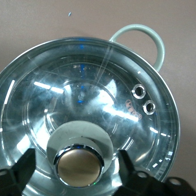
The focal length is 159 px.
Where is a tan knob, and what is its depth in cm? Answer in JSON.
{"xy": [79, 165], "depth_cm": 13.4}
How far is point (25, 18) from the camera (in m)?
0.288
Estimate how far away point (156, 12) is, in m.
0.289
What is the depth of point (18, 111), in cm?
20.3
